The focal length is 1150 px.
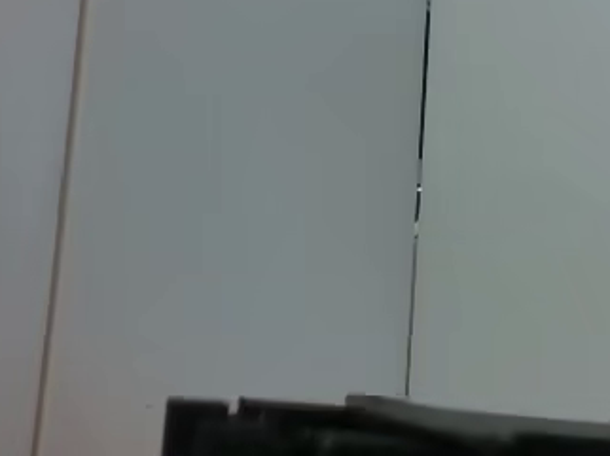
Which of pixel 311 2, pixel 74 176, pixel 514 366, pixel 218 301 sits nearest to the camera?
pixel 74 176

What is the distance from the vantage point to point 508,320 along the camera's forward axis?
0.87 metres

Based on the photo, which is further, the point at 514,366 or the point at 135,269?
the point at 514,366

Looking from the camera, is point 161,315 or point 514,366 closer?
point 161,315

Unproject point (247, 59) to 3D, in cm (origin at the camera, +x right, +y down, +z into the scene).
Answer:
(-3.6, -10.4, 70.5)

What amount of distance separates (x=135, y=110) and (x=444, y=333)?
1.220 ft

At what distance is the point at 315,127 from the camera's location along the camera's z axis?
77.5cm

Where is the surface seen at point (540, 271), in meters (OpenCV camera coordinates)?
(0.176, 0.032, 0.865)

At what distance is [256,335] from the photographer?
2.334ft

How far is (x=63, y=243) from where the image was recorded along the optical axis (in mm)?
564

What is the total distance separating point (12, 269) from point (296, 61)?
0.936ft

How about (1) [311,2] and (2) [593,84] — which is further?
(2) [593,84]

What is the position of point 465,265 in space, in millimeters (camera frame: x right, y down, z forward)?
(123, 29, 891)

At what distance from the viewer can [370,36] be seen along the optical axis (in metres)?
0.84

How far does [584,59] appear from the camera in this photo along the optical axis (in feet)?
2.86

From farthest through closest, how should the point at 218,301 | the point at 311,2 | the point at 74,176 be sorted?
1. the point at 311,2
2. the point at 218,301
3. the point at 74,176

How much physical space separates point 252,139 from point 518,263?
26.6 cm

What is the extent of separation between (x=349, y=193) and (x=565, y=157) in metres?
0.17

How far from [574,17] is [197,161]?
1.204 ft

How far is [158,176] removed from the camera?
62.8 cm

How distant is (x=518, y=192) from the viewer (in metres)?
0.88

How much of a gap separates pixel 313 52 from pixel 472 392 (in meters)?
0.29

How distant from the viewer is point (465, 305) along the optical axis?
34.91 inches
